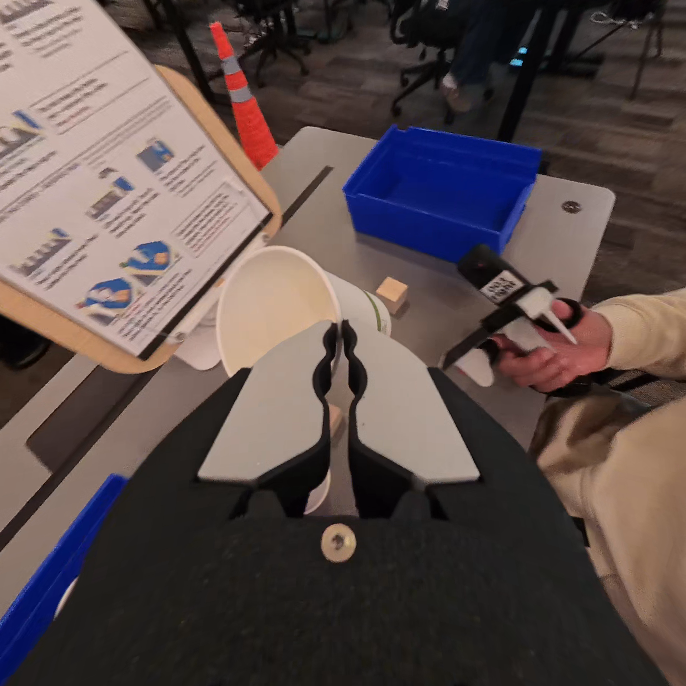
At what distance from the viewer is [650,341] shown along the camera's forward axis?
1.047 ft

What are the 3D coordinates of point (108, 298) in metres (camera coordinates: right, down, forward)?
(-0.276, -0.052, 0.338)

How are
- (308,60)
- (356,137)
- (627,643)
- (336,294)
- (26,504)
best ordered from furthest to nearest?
(308,60) → (356,137) → (26,504) → (336,294) → (627,643)

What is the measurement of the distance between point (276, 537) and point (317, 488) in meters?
0.38

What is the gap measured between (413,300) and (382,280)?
0.234 ft

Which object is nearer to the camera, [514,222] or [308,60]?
[514,222]

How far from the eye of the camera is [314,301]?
0.551 ft

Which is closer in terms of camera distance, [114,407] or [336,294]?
[336,294]

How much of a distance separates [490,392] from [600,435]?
186 mm

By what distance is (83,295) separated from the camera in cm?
32.4

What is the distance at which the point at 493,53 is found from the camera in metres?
1.61

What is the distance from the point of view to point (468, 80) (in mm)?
1695

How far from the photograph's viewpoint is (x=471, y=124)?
1874 millimetres

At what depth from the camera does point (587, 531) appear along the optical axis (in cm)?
38.1

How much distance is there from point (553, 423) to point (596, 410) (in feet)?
0.23

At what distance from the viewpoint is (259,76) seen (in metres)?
2.55

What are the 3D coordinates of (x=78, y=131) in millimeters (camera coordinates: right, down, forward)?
(-281, -224, 305)
